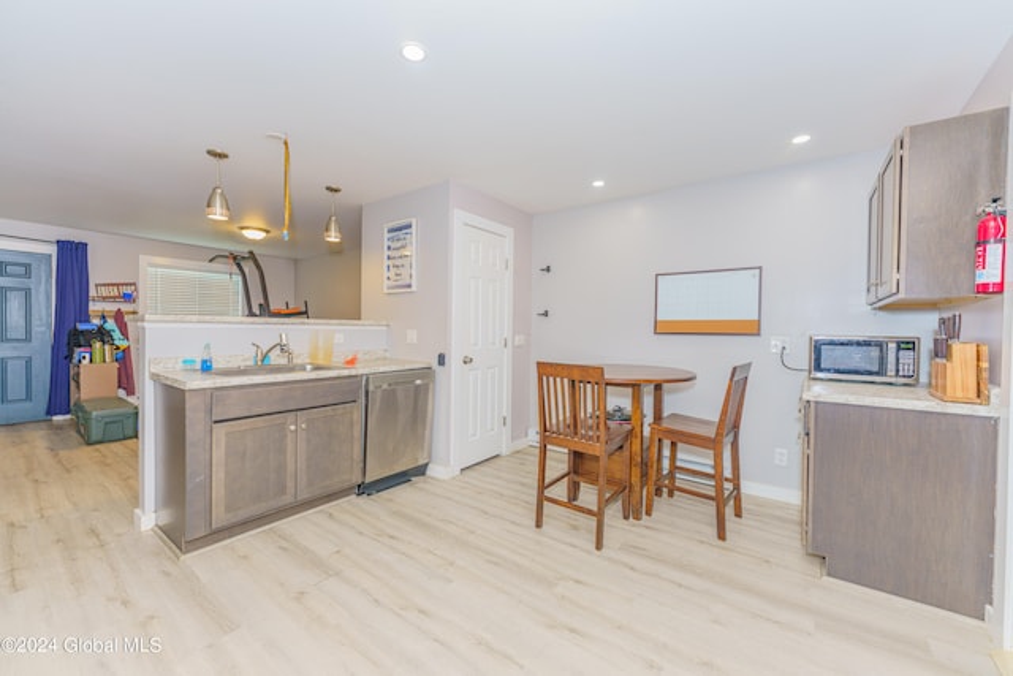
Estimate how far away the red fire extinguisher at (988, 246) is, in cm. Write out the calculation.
Edges: (992, 200), (988, 295)
True span ≈ 37.3 cm
Span in the image = √((992 - 988)² + (295 - 200)²) = 95 px
Focal length ≈ 420 px
Distance = focal length × true span / span in the image = 420 × 37.3 / 95 = 164.9 cm
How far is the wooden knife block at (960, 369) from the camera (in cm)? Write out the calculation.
Edges: (959, 341), (959, 402)
True span ≈ 25.7 cm
Span in the image = 402 - 341 = 61 px
Distance = focal length × true span / span in the image = 420 × 25.7 / 61 = 177.0 cm
